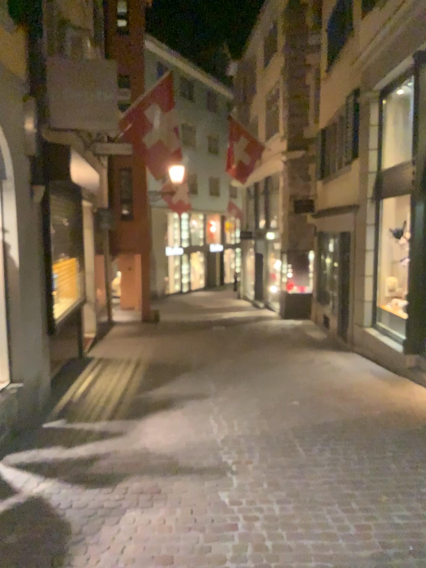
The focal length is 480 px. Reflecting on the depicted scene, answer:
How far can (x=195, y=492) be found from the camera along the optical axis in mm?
3369

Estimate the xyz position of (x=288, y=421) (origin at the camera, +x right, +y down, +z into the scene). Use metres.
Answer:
(0.78, 1.47, 4.88)

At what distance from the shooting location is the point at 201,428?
4.70 metres

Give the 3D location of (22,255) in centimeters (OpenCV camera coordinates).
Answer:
(-191, -23, 482)

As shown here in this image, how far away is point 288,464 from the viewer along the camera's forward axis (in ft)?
12.7

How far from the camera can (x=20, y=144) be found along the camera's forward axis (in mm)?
4836

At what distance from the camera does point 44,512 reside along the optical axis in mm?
3092

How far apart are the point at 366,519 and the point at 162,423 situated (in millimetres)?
2306

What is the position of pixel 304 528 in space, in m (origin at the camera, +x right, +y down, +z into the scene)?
(0.56, 1.53, 2.92)

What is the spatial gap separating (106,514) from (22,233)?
9.51 ft

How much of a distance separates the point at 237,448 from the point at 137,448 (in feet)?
2.86

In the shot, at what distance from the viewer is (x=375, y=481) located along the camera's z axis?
11.6 ft

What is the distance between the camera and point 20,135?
485 centimetres

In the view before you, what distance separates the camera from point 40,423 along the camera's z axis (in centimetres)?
472

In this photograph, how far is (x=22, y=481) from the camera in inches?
138
